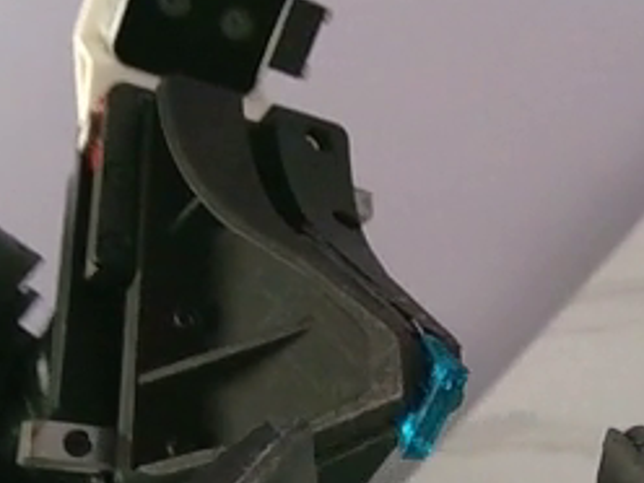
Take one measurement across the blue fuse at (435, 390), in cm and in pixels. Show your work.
Real size ≈ 2.0 cm
Endpoints: (420, 458), (445, 346)
Apparent size = √((445 − 420)² + (458 − 346)²) = 115 px
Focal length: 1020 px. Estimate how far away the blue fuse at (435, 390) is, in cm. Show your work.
Depth = focal length × real size / apparent size = 1020 × 2.0 / 115 = 17.7 cm
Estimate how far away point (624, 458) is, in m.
0.13
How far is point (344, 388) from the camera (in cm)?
18.1
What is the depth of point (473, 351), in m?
0.80
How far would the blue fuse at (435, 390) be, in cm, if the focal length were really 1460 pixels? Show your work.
Depth = focal length × real size / apparent size = 1460 × 2.0 / 115 = 25.4 cm
